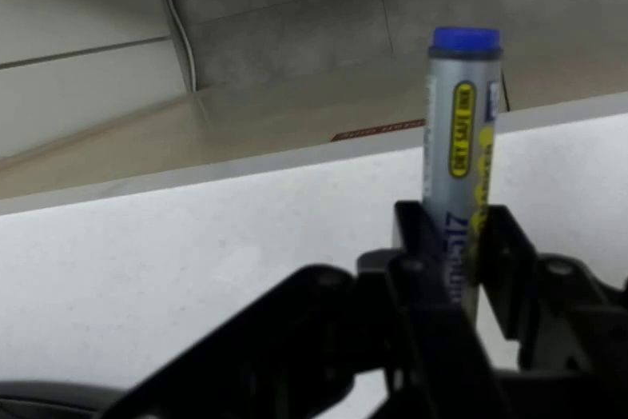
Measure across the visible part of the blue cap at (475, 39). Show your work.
Physical span ~ 1.6 cm
Edges: (433, 39), (499, 39)
Span in pixels = 499 - 433 = 66 px
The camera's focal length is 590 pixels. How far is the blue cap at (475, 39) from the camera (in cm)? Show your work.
Distance = focal length * physical span / span in pixels = 590 * 1.6 / 66 = 14.3 cm
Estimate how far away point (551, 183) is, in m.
0.27
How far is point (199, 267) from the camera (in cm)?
32.2
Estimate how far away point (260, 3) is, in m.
1.18
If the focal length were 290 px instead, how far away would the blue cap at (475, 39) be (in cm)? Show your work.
Distance = focal length * physical span / span in pixels = 290 * 1.6 / 66 = 7.0 cm
